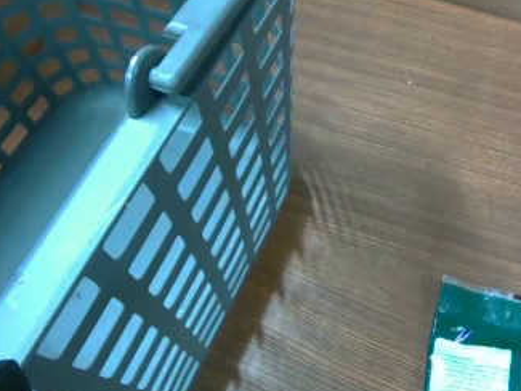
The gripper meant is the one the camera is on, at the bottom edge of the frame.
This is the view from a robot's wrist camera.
Relative to the jaws, the side-to-side position of the basket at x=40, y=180 is 23 centimetres left.
To line the gripper up with the dark green packet, it needs to move 15 centimetres right.
Looking through the camera, the basket is about 44 centimetres away.
From the viewpoint of this photo, the dark green packet is 37 centimetres away.
